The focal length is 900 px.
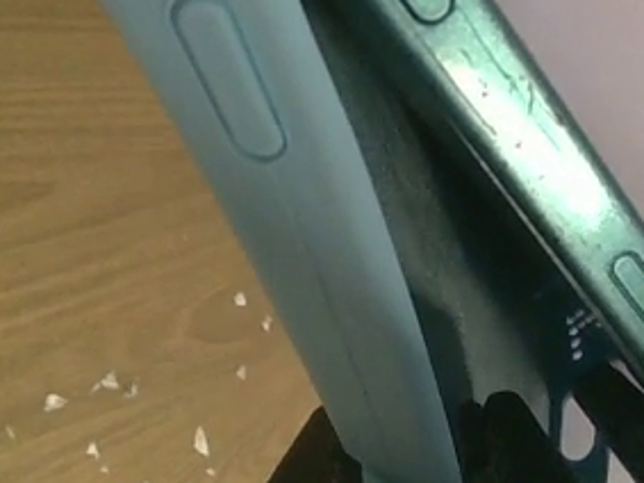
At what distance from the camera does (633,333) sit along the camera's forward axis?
7.7 cm

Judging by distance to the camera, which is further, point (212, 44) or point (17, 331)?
point (17, 331)

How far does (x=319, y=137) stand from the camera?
6.0 cm

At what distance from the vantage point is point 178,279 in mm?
373

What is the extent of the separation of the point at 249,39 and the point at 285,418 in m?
0.39

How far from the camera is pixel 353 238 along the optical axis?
64 mm

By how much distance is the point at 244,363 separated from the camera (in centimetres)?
40.9

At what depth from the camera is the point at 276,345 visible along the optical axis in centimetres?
42.9

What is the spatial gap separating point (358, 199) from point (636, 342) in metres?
0.03

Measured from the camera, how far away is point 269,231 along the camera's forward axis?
6.3cm

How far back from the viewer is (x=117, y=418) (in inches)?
13.60

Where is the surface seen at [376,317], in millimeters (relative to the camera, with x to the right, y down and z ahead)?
(4, 6, 68)

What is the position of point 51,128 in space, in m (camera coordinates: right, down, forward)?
(-0.093, -0.040, 0.318)

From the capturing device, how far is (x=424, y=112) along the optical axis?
6.5 centimetres

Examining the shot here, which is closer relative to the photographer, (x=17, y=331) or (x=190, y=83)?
(x=190, y=83)

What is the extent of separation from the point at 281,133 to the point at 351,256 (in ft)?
0.04

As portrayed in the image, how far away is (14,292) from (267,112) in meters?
0.27

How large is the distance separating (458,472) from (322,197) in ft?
0.10

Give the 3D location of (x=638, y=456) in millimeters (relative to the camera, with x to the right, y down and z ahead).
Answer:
(33, 23, 94)
